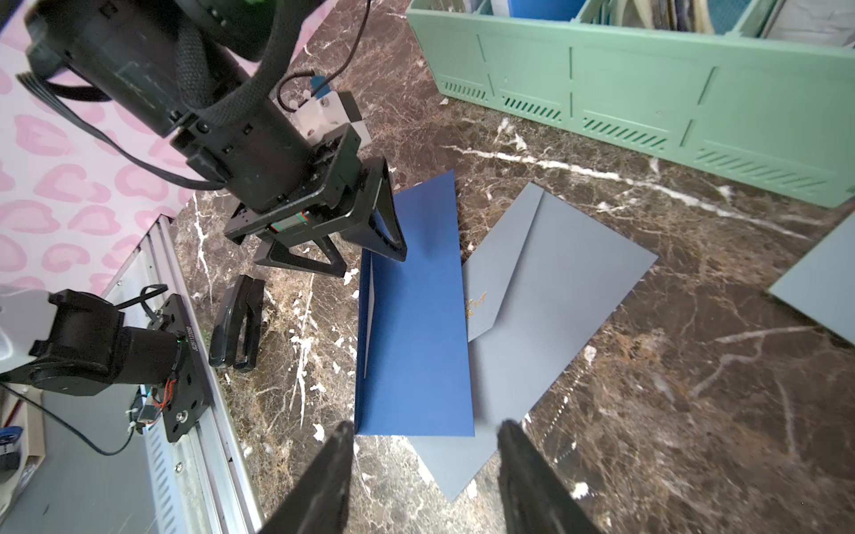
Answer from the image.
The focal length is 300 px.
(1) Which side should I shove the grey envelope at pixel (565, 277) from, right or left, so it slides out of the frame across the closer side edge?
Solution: left
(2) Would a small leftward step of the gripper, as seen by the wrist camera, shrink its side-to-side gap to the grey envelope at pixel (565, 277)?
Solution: no
